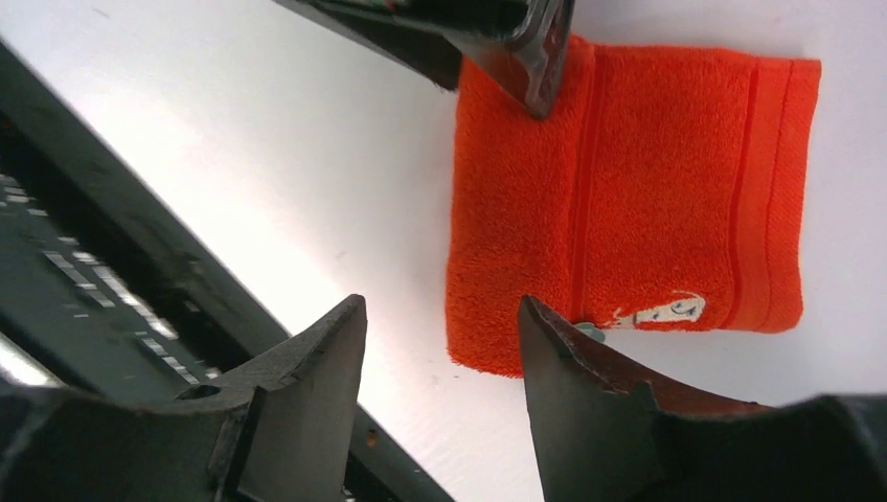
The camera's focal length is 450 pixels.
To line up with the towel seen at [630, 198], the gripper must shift right.
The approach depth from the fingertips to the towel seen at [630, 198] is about 0.055m.
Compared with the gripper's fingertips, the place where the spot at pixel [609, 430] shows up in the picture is lower.
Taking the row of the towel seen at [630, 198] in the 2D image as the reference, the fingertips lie below it.
